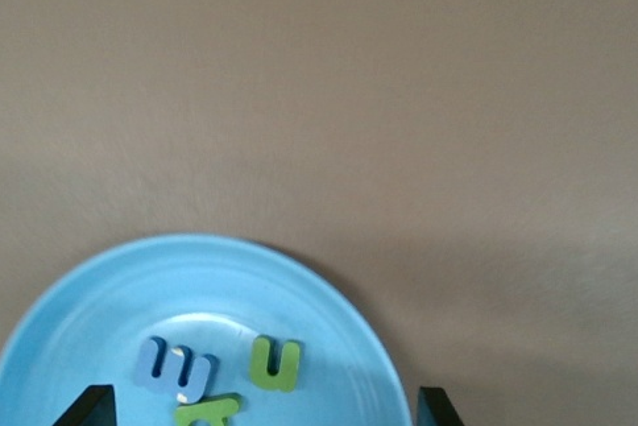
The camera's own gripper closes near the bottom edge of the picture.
- gripper-frame in-plane gripper move to the blue plate at (57, 335): 105 mm left; 1 mm up
- the blue plate at (57, 335) distance from viewpoint: 244 mm
